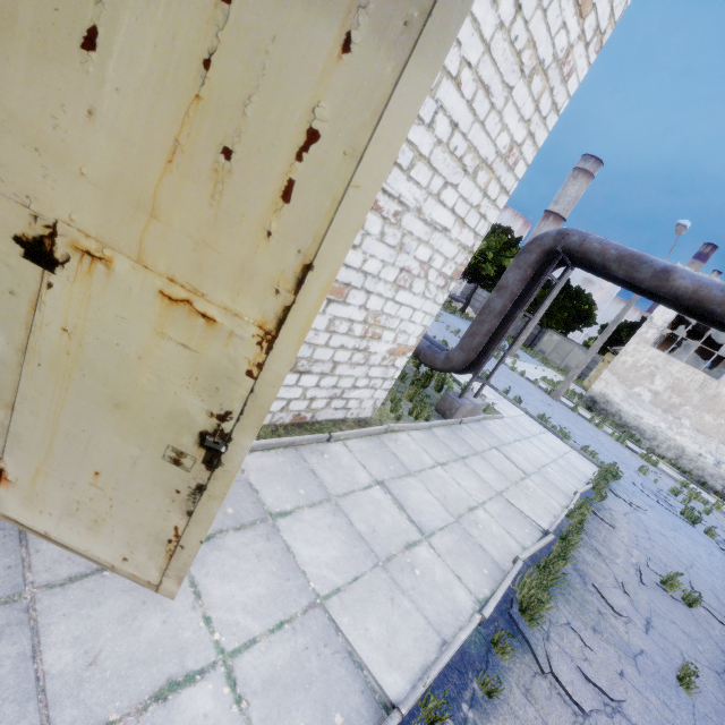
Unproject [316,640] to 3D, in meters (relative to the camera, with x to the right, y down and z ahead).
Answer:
(-0.40, 2.42, 3.16)

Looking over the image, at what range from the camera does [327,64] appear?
146 centimetres

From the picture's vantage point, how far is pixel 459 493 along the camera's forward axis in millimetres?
6555

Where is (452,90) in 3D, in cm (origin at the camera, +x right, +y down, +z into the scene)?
(102, -309, 411)

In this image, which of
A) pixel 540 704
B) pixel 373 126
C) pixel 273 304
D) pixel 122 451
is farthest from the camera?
pixel 540 704

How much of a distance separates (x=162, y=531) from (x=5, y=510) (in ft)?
3.54

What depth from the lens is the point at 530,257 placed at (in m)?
8.50

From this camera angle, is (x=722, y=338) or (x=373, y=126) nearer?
(x=373, y=126)

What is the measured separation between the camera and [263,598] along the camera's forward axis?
10.6 ft

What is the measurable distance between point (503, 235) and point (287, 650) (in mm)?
41297

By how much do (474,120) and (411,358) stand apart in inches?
336

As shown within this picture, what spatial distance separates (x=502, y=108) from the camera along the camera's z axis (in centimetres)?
476

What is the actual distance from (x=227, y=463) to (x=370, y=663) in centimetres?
243

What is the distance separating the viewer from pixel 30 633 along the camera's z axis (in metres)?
2.33

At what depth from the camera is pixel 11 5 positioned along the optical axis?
1.50m

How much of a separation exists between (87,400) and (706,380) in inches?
1105

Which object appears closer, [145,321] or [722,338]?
[145,321]

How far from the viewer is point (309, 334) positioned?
4941 mm

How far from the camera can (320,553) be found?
3.96m

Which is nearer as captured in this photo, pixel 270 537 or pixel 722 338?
pixel 270 537

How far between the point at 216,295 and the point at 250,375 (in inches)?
17.4

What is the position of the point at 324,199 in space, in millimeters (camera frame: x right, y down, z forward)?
(-170, -727, 1622)

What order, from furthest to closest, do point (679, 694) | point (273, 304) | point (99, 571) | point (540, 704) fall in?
1. point (679, 694)
2. point (540, 704)
3. point (99, 571)
4. point (273, 304)
